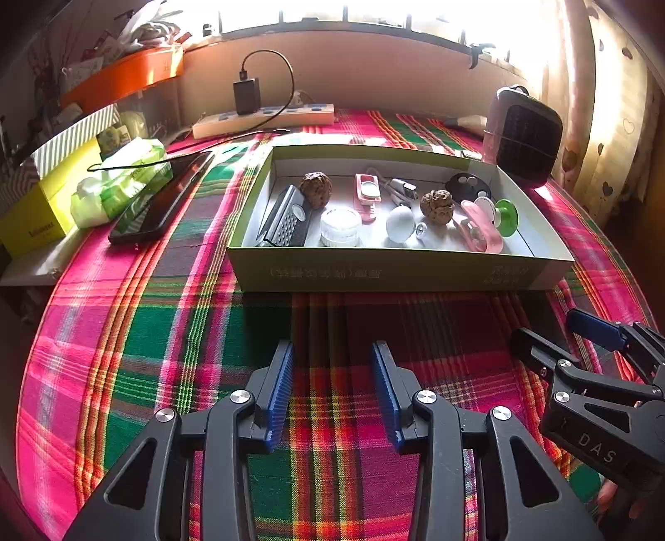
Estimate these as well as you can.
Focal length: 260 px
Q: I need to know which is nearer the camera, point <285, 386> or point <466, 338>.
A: Point <285, 386>.
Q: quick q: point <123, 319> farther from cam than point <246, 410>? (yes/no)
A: Yes.
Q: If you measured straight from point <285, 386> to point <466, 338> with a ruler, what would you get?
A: 4.1 inches.
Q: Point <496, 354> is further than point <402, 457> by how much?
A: 1.2 inches.
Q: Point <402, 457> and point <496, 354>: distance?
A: 3.2 inches.
